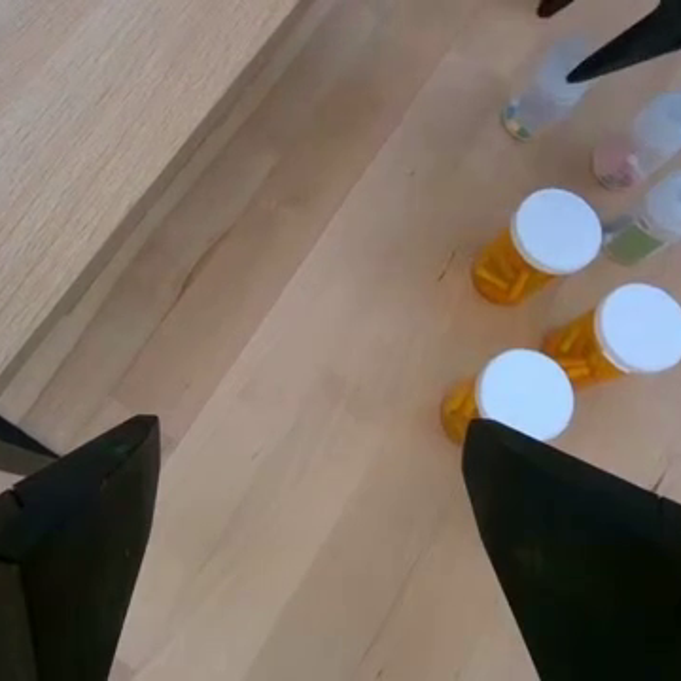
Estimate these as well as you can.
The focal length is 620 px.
If the white cap at pixel <523, 390> and the tiny bottle at pixel <678, 207> were packed into a tray keeping their left-to-right order from the photo, which end would the tiny bottle at pixel <678, 207> go in, left or right?
Right.
Suppose the image is a map with north at the bottom. Is the tiny bottle at pixel <678, 207> north of the white cap at pixel <523, 390>?
No.
Between the tiny bottle at pixel <678, 207> and the white cap at pixel <523, 390>, which would min() with key set to pixel x return, the tiny bottle at pixel <678, 207> or the white cap at pixel <523, 390>?
The white cap.
